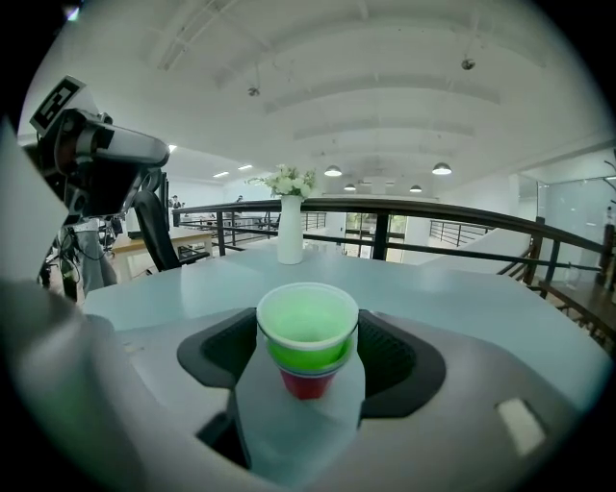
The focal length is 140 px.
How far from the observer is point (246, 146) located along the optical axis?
309.4cm

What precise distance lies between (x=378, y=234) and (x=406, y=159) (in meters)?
5.73

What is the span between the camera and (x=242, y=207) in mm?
1108

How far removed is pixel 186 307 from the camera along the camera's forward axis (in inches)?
8.89

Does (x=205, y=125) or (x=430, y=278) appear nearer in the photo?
(x=430, y=278)

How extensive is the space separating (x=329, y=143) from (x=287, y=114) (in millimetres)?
1806

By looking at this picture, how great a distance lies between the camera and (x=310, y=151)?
503.9 centimetres

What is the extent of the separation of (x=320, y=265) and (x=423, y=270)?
396 mm

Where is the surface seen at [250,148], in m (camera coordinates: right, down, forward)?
(-1.475, -2.342, 3.214)

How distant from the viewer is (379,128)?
10.997 feet

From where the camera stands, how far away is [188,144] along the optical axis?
1.96 metres

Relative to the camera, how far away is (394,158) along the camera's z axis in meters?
4.55

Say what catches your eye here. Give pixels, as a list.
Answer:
- railing (403,217)
- green cup (308,328)
- red cup (308,384)

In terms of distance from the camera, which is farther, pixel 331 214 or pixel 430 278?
pixel 331 214

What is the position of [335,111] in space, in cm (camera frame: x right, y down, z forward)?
(71.4, -341.6, 309.7)

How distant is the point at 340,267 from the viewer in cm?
49.7

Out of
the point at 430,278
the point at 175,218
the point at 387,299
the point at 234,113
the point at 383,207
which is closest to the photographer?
the point at 387,299

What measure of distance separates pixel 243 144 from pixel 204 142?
3.337 ft
